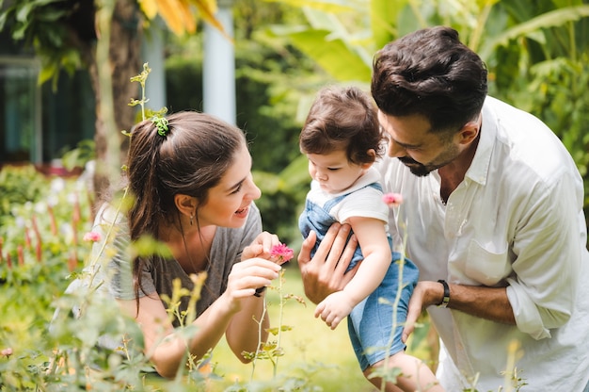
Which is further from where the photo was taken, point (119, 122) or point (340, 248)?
point (119, 122)

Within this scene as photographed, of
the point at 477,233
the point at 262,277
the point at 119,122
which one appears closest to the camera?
the point at 262,277

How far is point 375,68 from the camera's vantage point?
2451 millimetres

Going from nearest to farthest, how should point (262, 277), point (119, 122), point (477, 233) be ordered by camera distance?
point (262, 277) → point (477, 233) → point (119, 122)

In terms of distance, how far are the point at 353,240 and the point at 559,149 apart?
754 mm

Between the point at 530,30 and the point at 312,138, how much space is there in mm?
2774

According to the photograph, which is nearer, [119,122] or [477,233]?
[477,233]

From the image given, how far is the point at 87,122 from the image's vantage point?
553 inches

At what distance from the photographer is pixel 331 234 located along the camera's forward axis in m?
2.63

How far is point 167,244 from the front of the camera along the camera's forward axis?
2.56 m

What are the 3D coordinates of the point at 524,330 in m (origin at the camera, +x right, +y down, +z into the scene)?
(0.80, 0.46, 2.55)

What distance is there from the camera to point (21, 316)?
152 inches

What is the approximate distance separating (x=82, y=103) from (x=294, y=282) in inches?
274

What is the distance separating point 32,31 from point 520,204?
3.31m

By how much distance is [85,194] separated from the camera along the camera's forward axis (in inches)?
259

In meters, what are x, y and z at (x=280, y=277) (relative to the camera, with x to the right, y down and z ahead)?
(-0.04, 0.21, 1.93)

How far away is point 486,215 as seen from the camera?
250 centimetres

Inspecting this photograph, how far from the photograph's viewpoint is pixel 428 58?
2316 millimetres

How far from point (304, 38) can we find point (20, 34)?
7.96 feet

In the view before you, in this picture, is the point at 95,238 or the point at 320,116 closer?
the point at 95,238

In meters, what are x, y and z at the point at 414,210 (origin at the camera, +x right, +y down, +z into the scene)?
(0.45, 0.05, 2.75)

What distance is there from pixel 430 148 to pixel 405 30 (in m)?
3.30

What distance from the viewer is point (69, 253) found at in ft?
15.1
